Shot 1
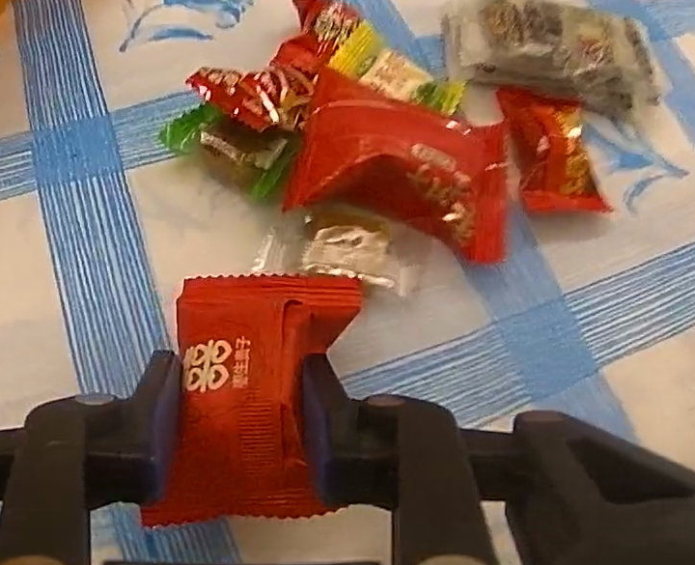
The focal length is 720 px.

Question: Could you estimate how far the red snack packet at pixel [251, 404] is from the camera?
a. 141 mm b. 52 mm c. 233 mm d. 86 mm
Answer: a.

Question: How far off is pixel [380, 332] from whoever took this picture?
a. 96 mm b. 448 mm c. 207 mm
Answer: c.

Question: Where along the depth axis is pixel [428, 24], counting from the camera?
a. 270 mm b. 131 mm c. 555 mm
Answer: a.

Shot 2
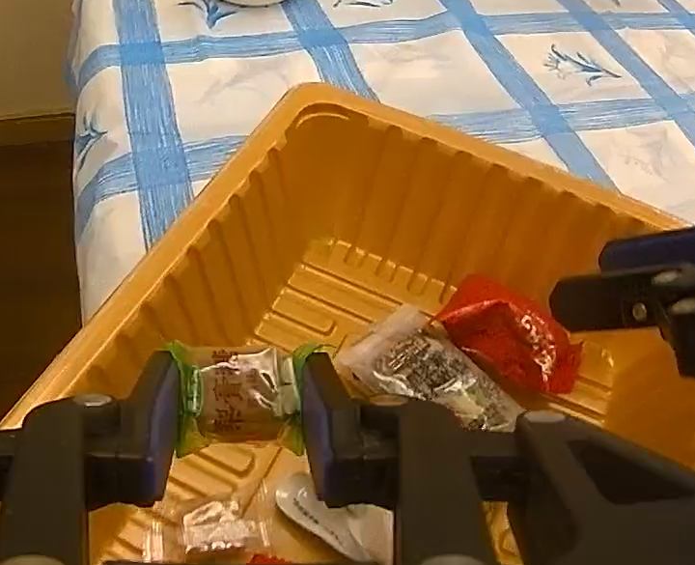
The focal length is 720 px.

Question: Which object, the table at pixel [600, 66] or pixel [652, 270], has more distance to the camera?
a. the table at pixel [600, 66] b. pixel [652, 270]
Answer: a.

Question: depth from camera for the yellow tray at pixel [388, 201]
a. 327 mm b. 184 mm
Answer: a.

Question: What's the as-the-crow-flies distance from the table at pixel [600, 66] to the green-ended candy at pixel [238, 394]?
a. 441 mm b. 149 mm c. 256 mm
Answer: a.

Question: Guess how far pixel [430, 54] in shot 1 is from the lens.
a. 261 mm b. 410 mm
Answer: a.

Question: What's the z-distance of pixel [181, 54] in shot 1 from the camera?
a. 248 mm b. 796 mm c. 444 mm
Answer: a.

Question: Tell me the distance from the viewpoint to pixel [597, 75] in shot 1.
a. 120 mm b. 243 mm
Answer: b.

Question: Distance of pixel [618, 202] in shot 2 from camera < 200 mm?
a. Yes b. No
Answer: b.

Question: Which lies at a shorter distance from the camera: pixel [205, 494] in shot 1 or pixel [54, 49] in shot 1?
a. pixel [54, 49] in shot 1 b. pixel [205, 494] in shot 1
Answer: b.

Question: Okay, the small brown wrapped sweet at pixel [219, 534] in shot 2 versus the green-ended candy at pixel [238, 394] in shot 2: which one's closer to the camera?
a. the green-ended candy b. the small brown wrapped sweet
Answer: a.

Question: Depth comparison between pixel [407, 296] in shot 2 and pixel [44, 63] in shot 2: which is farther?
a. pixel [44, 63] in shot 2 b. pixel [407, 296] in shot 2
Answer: a.

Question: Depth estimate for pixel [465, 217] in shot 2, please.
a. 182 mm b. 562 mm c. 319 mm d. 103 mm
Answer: c.

